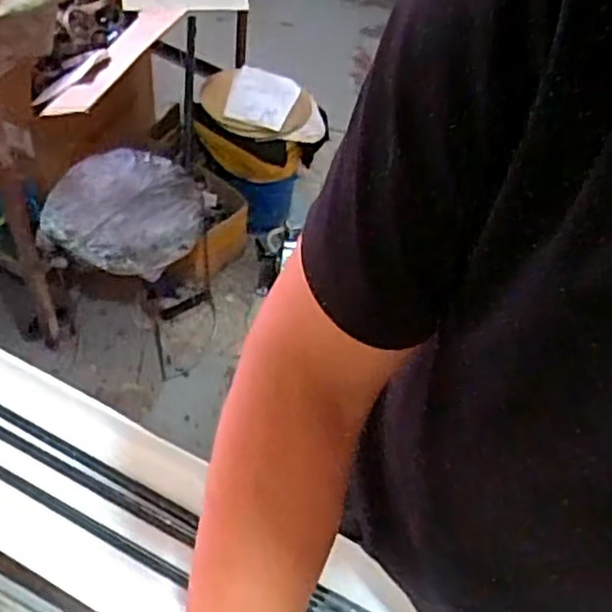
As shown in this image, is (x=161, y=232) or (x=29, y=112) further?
(x=29, y=112)

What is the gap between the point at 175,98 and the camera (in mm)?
1949

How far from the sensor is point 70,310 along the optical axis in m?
1.680

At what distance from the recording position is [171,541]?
680 millimetres

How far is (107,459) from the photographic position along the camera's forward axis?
2.323ft

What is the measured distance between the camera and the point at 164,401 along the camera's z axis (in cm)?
161.0

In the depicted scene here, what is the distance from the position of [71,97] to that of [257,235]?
0.568m

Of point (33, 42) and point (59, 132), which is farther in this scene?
point (59, 132)

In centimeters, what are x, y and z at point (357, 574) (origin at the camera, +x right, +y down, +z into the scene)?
(4.9, 25.7, 66.4)

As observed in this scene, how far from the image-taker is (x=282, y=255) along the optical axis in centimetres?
178.2

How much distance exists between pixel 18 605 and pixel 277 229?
1296 millimetres

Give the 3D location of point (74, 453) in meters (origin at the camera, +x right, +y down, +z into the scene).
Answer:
(-0.227, 0.145, 0.693)

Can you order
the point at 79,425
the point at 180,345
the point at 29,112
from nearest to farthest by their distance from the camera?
the point at 79,425
the point at 29,112
the point at 180,345

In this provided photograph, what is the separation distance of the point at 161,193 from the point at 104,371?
1.743 feet

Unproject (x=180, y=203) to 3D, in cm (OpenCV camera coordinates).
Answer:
(-24.0, -19.6, 135.8)

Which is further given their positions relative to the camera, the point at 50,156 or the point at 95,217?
the point at 50,156

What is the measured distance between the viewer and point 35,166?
168.7 cm

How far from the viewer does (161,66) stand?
1861mm

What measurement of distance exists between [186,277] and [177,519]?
1120 mm

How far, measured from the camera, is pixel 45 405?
28.39 inches

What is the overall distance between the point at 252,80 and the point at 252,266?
0.465 m

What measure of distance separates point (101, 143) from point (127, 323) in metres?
0.467

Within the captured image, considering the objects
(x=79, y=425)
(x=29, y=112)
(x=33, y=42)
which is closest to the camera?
(x=79, y=425)
